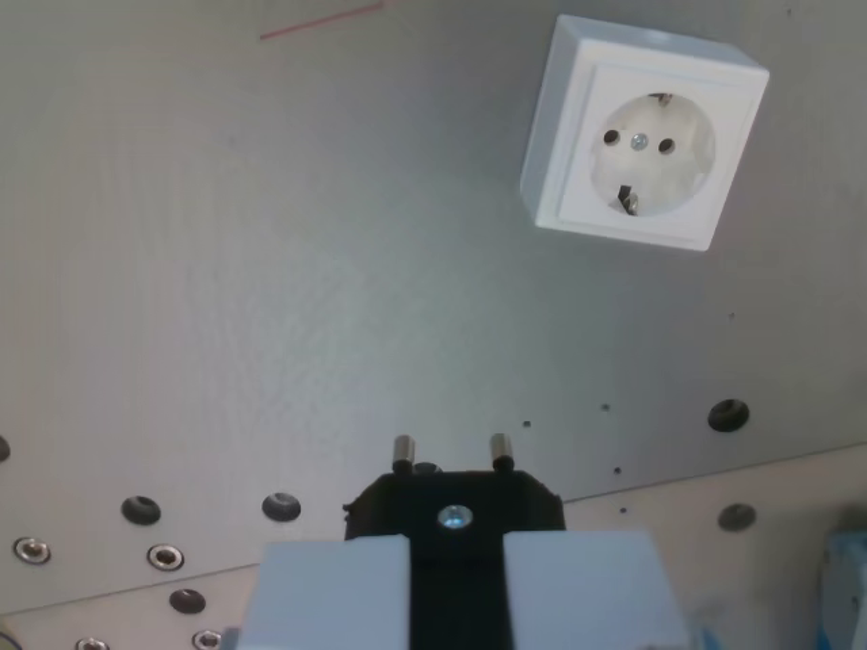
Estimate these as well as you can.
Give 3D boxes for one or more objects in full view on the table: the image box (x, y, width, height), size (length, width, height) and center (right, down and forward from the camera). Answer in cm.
- white power socket: [522, 16, 246, 235], [6.2, 6.2, 5.3], [6.7, -6.9, 28.5] cm

